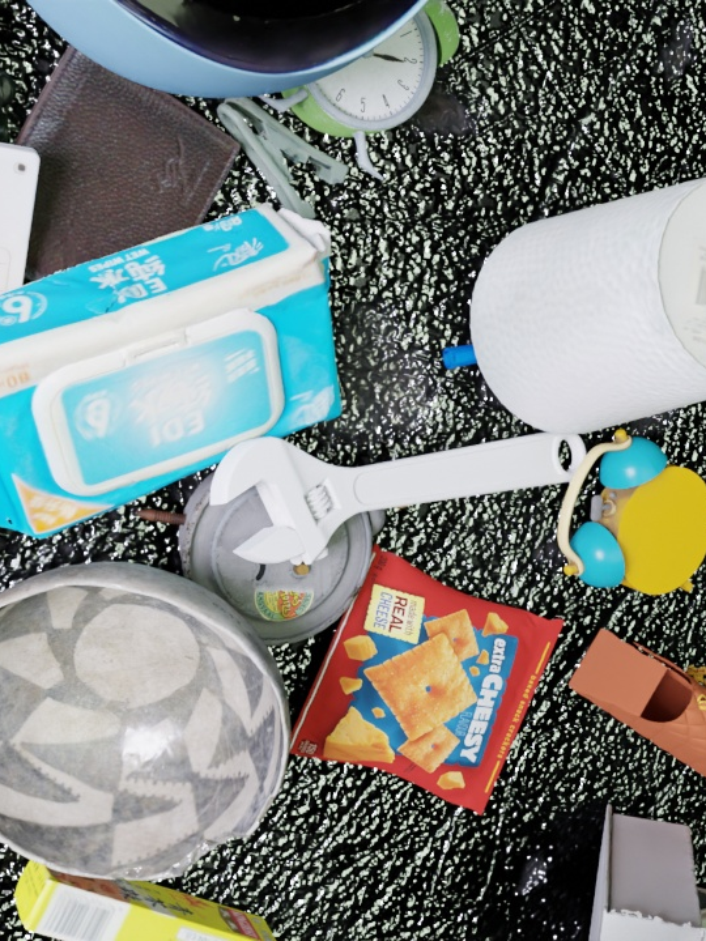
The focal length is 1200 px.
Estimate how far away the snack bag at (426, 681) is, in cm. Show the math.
Edge pixels: (391, 552), (309, 758)
Actual size ≈ 13.2 cm
Apparent size = √((391 - 309)² + (758 - 552)²) = 222 px
Distance = focal length × actual size / apparent size = 1200 × 13.2 / 222 = 71.4 cm
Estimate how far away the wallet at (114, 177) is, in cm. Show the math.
Edge pixels: (129, 80), (29, 280)
Actual size ≈ 11.1 cm
Apparent size = √((129 - 29)² + (280 - 80)²) = 224 px
Distance = focal length × actual size / apparent size = 1200 × 11.1 / 224 = 59.5 cm
